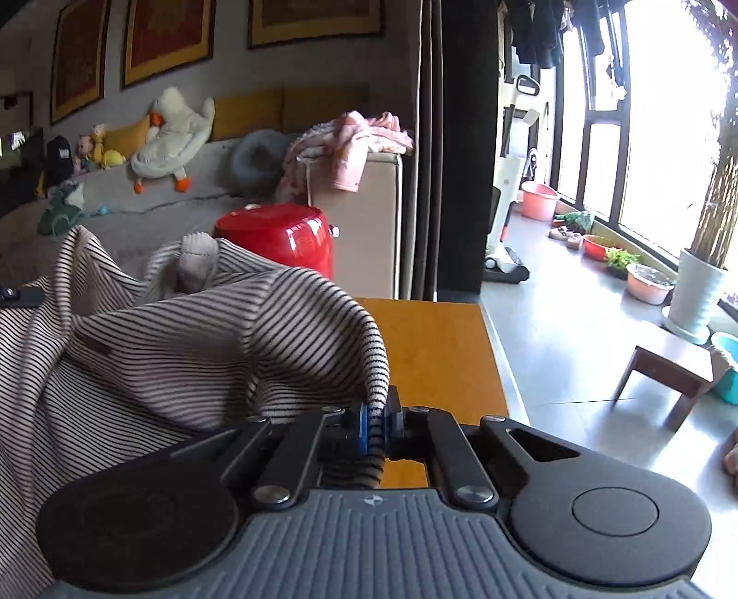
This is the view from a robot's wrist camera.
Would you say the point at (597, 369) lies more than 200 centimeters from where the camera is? No.
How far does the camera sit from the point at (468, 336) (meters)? It's about 0.325 meters away.
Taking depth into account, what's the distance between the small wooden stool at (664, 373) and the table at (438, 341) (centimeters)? Estimated: 100.4 centimeters.
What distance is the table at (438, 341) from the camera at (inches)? The table at (438, 341) sits about 12.5 inches away.
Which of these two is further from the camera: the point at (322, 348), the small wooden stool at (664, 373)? The small wooden stool at (664, 373) is further.
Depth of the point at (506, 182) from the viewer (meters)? Close to 1.551 meters.
